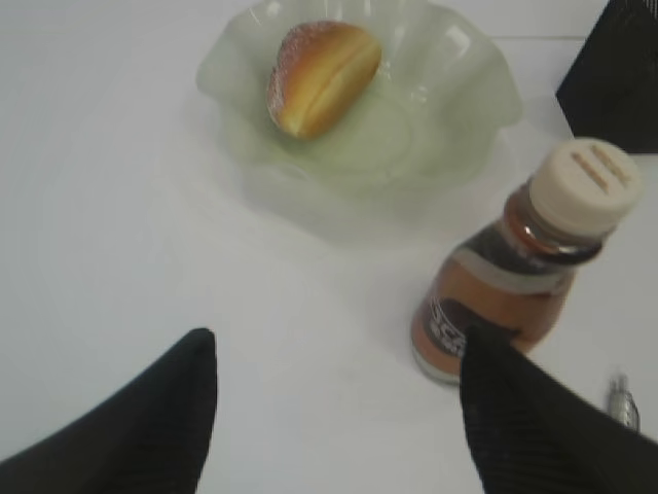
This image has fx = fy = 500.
sideways alignment to the bottle near (504,282): Right by 7 cm.
